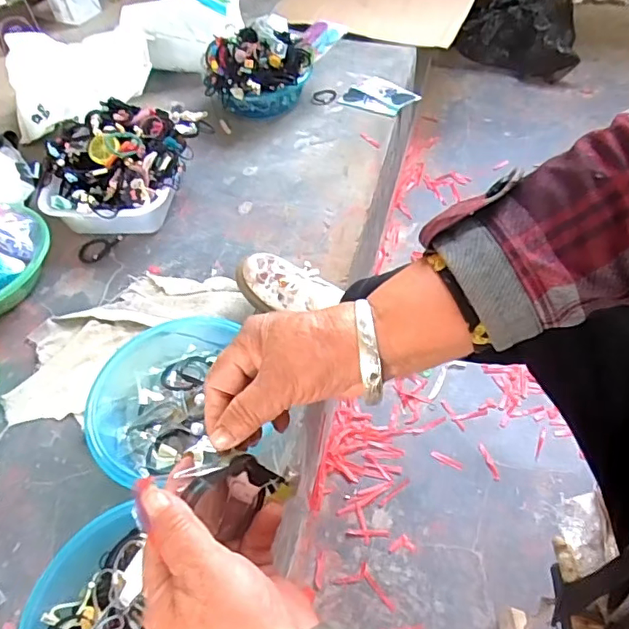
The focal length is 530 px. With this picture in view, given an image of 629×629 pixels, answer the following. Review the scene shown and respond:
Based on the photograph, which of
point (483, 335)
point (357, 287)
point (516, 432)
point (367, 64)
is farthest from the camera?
point (367, 64)

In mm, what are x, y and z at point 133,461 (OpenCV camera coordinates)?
(-212, 172, 633)

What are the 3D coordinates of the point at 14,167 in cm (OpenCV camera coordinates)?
(-56.8, -28.0, 102.1)

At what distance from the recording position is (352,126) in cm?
108.6

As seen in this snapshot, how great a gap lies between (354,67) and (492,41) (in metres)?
0.531

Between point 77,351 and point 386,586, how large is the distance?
546 mm

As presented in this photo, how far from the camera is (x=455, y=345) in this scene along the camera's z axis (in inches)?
11.70

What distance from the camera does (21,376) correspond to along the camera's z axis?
2.491 feet

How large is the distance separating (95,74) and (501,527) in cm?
116.2

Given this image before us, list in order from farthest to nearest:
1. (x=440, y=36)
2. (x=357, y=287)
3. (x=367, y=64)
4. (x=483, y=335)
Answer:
(x=440, y=36)
(x=367, y=64)
(x=357, y=287)
(x=483, y=335)

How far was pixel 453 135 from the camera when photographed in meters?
1.371

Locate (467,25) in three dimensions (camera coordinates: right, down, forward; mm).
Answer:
(437, -829, 1485)

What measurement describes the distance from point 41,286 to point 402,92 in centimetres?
81.9

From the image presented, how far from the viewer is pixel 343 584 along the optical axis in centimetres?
72.9

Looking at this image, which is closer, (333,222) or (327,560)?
(327,560)

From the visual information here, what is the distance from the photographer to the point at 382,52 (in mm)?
1276

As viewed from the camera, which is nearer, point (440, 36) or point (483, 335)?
point (483, 335)

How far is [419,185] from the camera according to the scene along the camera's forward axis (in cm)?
125.5

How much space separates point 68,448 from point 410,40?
1668 mm

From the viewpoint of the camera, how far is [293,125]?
3.643ft

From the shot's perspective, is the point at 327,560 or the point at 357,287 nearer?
the point at 357,287

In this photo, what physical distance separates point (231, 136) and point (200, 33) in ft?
0.984

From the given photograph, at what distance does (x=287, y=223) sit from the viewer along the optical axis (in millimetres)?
912
